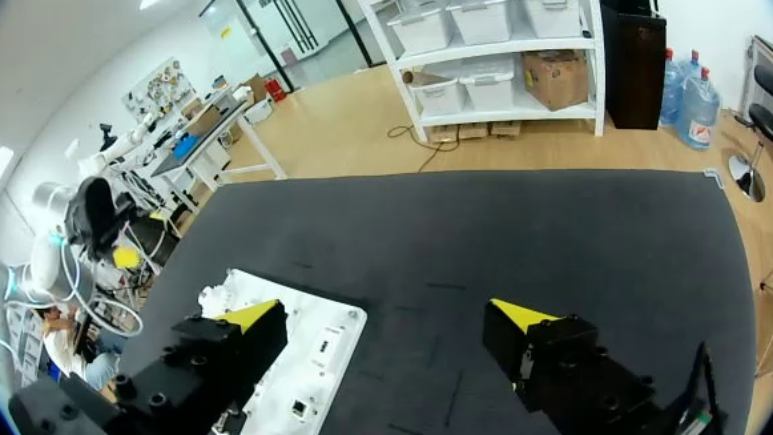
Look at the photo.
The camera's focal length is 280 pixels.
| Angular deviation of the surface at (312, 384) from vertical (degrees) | 89° |
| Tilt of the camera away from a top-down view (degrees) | 47° |
